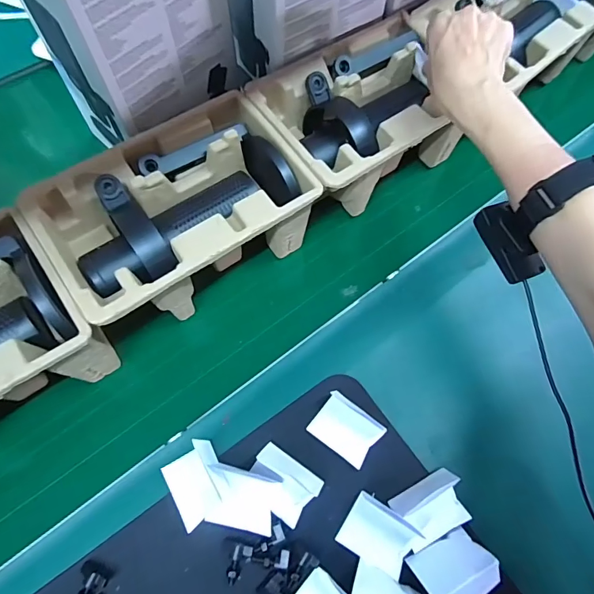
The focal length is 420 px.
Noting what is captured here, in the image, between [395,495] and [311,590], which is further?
[395,495]

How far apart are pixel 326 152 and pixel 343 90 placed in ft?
0.225

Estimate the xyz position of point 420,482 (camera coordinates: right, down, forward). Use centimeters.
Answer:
(11.1, 16.7, 36.5)

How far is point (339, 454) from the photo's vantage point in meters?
0.374

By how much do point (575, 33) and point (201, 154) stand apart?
0.426 metres

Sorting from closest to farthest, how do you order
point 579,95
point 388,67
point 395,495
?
point 395,495
point 388,67
point 579,95

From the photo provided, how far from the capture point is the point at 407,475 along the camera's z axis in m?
0.375

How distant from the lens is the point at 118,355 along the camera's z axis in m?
0.422

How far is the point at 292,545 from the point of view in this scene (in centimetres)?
34.5

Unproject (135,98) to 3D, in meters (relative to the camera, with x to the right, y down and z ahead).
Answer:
(-0.150, -0.184, 0.398)

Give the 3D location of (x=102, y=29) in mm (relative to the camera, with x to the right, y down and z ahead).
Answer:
(-151, -208, 337)

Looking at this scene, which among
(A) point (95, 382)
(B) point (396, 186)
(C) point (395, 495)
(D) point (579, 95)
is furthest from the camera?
(D) point (579, 95)

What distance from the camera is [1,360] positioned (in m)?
0.303

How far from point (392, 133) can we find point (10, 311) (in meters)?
0.369

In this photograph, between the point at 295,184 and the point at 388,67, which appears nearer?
the point at 295,184

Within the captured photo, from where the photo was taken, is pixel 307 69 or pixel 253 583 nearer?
pixel 253 583

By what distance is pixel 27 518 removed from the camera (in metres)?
0.394

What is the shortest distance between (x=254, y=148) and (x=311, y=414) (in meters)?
0.263

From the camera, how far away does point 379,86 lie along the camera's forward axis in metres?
0.464

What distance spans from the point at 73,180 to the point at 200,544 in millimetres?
329

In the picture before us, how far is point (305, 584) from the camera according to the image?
0.330 metres

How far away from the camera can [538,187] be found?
0.306 metres

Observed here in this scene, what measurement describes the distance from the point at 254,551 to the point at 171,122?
1.269 feet
